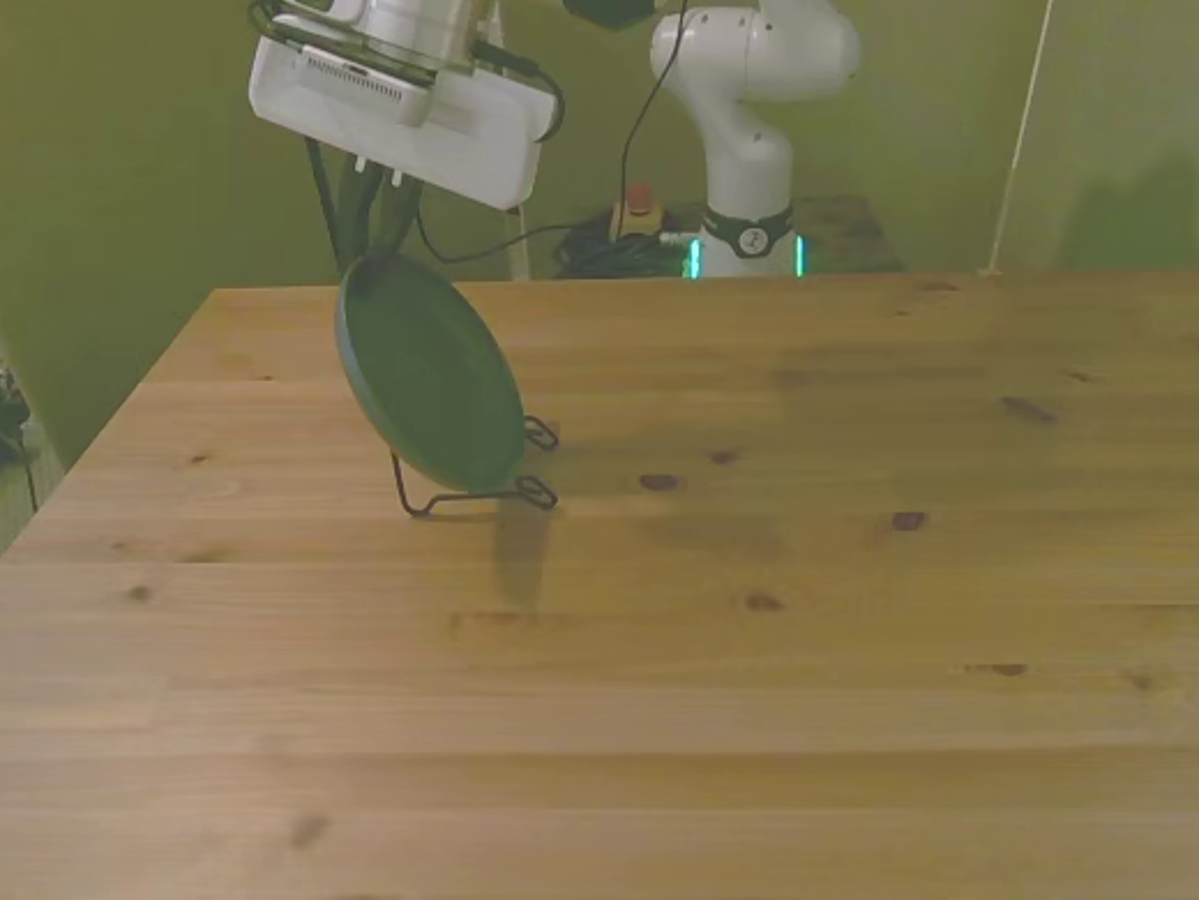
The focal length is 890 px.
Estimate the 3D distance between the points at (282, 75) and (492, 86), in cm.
14.5
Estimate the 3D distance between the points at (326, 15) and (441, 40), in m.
0.08
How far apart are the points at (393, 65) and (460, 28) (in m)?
0.05
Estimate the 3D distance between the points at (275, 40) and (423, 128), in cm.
11.1
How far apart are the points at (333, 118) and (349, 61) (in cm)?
3.9
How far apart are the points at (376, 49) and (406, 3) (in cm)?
4.0
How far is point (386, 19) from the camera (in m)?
0.54
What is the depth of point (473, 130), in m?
0.58
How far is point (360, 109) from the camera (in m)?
0.58
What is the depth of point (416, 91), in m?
0.58
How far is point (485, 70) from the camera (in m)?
0.57
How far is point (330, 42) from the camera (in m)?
0.57
